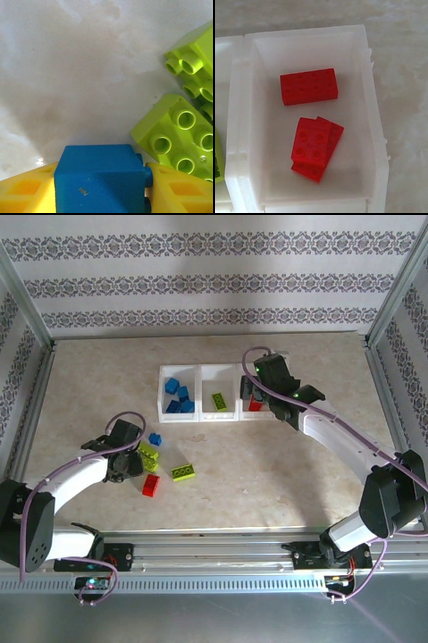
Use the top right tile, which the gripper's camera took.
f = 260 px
The spot at (233, 128) vs the spot at (407, 39): is the first one nearer the camera? yes
The spot at (289, 39) closer than 14 cm to the lens? no
Can you tell how far the spot at (390, 18) is from the camera in centimetres? Use a full sentence. From the look of it, the spot at (390, 18) is 35.9 cm from the camera.
How far is the spot at (390, 18) away from the spot at (251, 51) in centimetres? Use a full sentence. The spot at (390, 18) and the spot at (251, 51) sit about 20.7 cm from each other.
